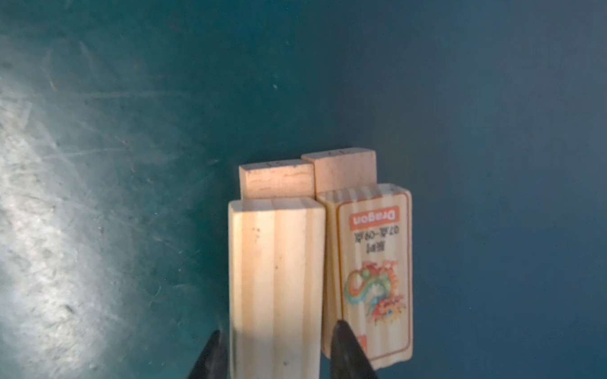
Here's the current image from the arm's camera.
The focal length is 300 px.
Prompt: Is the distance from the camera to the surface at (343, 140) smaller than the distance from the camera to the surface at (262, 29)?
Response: No.

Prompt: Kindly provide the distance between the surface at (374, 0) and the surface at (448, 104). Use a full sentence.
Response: The surface at (374, 0) and the surface at (448, 104) are 5.4 cm apart.

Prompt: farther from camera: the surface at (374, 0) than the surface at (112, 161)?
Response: Yes.

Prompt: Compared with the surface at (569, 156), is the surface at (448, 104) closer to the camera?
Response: Yes.

